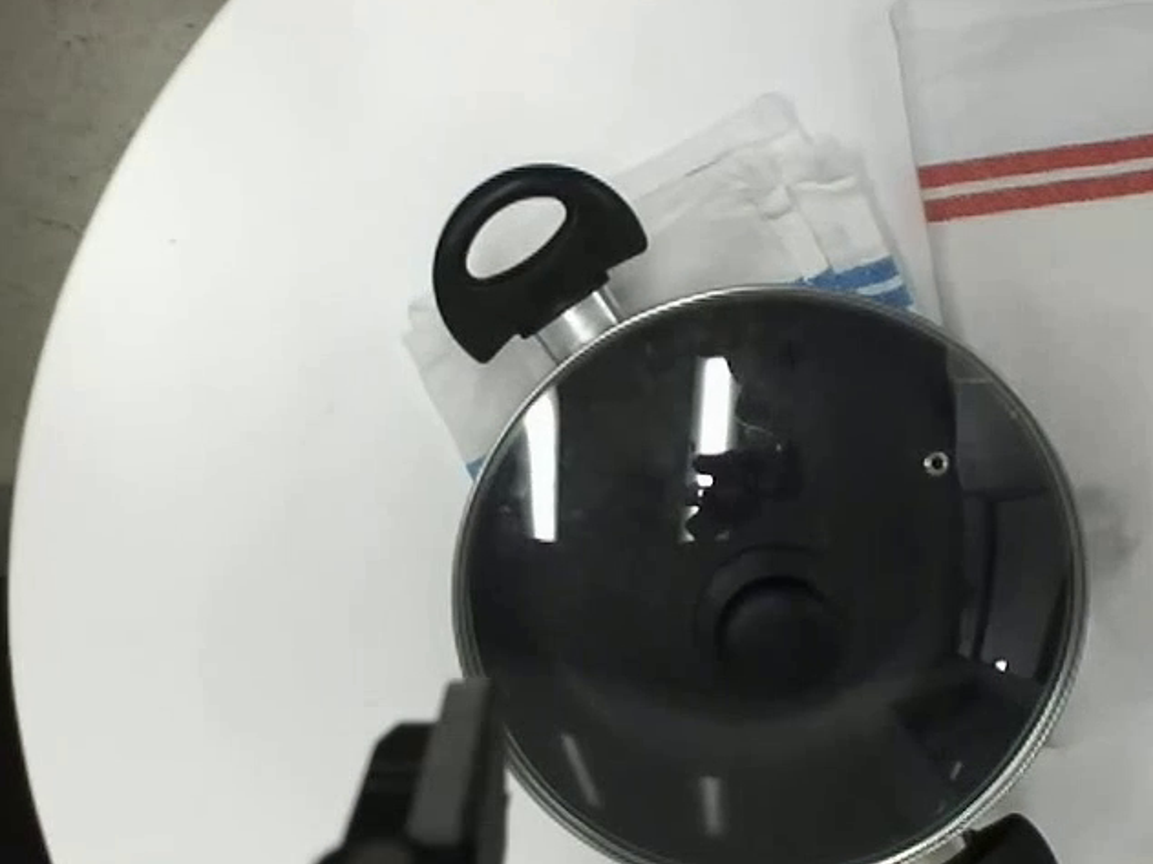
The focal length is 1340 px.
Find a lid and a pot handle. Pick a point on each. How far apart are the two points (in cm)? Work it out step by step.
Lid: pixel (759, 760), depth ≈ 56.1 cm
Pot handle: pixel (574, 238), depth ≈ 51.0 cm
Offset across the image ≈ 21.9 cm
Depth offset = 56.1 - 51.0 = 5.1 cm
Distance = √(offset across the image² + depth offset²) = √(21.9² + 5.1²) = 22.5 cm
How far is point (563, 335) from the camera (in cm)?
53.5
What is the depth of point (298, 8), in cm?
59.9
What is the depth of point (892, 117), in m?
0.586
